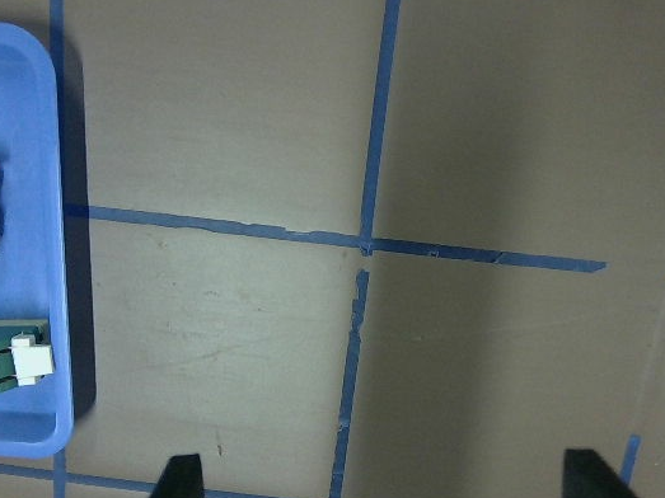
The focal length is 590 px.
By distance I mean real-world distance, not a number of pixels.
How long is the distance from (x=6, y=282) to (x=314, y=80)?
0.963 ft

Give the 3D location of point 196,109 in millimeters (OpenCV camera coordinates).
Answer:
(-101, -103, 436)

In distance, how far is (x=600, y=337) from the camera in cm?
46.6

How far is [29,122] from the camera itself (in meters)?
0.441

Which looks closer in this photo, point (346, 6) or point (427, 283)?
point (346, 6)

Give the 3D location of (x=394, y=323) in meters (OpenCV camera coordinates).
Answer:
(0.050, 0.059, 0.470)

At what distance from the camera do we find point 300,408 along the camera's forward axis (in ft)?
1.610

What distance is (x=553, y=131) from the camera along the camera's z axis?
429 millimetres

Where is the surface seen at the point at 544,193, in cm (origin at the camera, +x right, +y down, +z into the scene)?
(15.9, -4.1, 44.0)

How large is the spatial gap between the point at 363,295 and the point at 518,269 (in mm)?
122

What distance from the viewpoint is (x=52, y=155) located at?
43.0 cm

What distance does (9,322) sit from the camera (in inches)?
18.51

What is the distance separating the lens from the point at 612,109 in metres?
0.424

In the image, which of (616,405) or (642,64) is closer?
(642,64)

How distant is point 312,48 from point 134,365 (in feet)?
0.953

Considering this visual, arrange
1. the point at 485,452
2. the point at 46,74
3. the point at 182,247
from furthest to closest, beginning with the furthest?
1. the point at 485,452
2. the point at 182,247
3. the point at 46,74

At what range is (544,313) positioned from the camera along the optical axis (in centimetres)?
46.3

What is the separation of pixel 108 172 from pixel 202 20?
13.4 cm

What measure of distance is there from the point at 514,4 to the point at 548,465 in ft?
1.208

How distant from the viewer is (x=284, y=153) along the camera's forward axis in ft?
1.446

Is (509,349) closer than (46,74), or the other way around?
(46,74)

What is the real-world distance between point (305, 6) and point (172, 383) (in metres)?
0.314

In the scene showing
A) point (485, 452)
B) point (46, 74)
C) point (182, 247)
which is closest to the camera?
point (46, 74)
